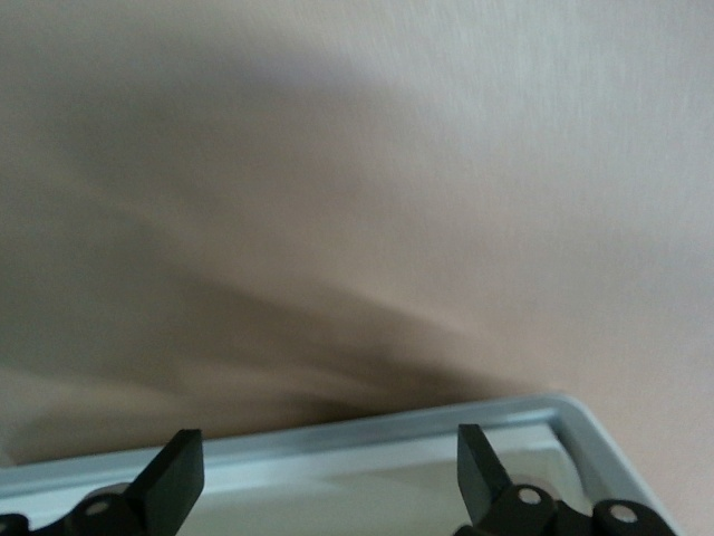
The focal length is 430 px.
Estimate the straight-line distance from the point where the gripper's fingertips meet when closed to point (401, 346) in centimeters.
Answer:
4.5

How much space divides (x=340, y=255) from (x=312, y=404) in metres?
0.075

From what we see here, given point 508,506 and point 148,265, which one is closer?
point 508,506

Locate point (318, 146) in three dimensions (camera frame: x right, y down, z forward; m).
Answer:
(-0.014, -0.042, 0.143)

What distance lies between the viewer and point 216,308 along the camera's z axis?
170 millimetres

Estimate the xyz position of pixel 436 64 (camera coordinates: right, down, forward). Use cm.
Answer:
(2.4, -6.5, 13.3)

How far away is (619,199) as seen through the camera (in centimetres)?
15.4

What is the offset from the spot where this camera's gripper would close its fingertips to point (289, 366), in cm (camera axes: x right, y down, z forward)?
(-2.0, -2.2, 2.0)

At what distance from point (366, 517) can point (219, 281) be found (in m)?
0.121

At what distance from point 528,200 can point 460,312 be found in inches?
1.98

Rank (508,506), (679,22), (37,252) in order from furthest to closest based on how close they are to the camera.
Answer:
(37,252) > (679,22) > (508,506)

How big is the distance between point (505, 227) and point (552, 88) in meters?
0.048

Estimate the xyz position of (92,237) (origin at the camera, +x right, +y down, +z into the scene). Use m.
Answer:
(-0.097, -0.013, 0.155)

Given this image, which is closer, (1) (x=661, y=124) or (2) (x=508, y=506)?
(2) (x=508, y=506)

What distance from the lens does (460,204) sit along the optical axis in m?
0.154

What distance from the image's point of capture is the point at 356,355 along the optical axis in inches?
7.17

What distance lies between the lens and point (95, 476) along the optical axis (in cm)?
18.3

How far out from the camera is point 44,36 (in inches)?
5.00

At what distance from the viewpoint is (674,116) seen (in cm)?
14.2

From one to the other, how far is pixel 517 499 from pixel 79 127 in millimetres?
168

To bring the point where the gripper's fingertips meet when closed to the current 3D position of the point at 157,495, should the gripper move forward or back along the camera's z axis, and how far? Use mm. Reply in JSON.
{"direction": "back", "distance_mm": 48}

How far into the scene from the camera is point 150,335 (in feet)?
0.574

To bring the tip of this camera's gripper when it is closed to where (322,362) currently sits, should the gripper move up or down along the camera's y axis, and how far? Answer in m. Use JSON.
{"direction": "up", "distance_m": 0.024}

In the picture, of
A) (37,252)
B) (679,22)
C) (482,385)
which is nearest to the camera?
(679,22)

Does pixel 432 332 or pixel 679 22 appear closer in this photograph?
pixel 679 22

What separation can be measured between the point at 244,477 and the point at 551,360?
139 millimetres

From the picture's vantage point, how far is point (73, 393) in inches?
7.37
